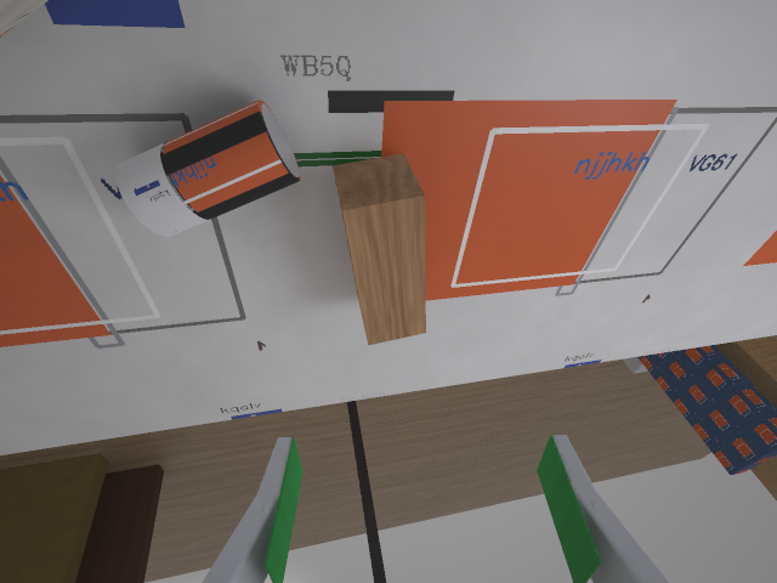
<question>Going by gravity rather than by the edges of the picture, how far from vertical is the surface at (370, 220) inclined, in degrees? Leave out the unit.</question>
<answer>90</answer>
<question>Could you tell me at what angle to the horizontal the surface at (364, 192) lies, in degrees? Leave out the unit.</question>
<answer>90</answer>
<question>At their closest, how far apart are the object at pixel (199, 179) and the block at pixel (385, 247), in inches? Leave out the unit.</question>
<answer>0.6</answer>
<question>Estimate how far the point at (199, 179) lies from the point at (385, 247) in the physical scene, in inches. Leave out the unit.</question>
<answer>3.1</answer>
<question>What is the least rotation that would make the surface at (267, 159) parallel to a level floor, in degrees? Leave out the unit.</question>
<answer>9</answer>
